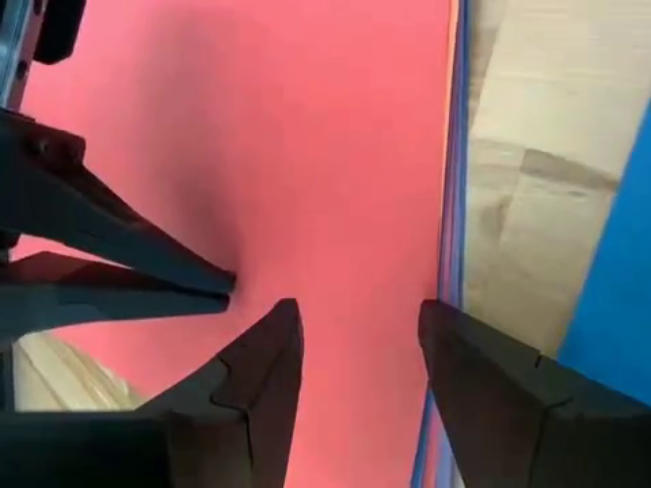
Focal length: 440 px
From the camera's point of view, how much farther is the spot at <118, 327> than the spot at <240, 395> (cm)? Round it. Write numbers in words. seventeen centimetres
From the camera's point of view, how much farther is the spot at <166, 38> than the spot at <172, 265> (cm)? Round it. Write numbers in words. three centimetres
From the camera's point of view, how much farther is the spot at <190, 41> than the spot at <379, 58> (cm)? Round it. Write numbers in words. five centimetres
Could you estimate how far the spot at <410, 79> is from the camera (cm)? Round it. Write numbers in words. eleven centimetres
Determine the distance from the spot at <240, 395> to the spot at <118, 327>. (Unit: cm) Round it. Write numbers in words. twenty centimetres
